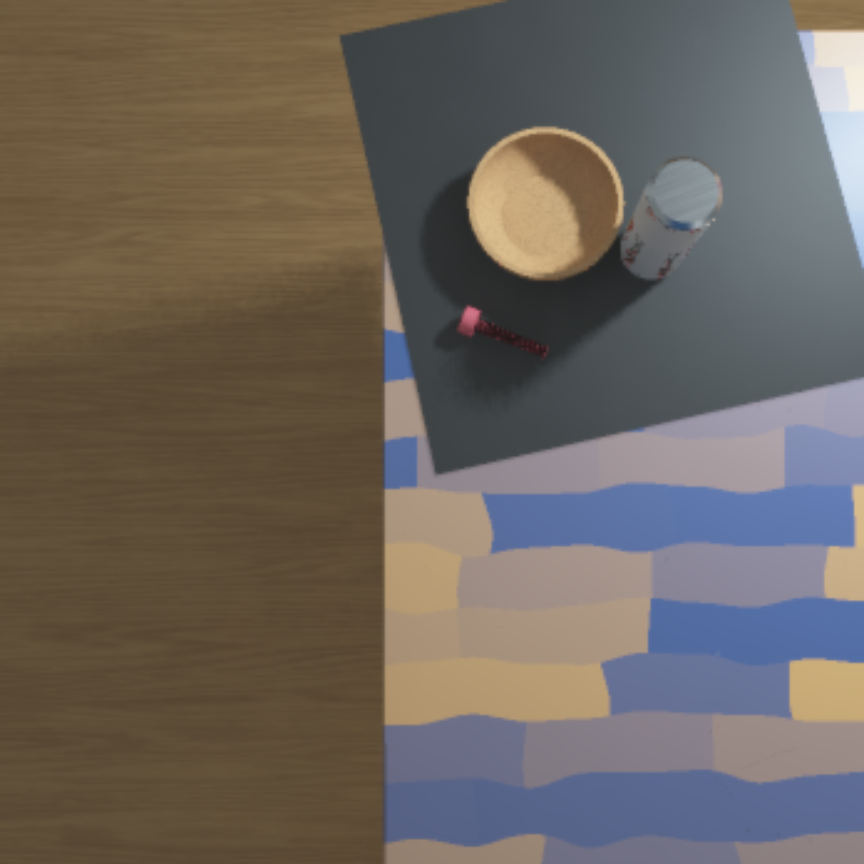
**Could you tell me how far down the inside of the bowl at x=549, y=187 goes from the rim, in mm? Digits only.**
33

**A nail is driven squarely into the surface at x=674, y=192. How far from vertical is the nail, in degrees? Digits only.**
0

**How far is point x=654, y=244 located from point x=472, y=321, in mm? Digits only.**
158

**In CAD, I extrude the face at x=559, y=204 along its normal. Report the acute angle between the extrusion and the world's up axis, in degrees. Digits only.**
0

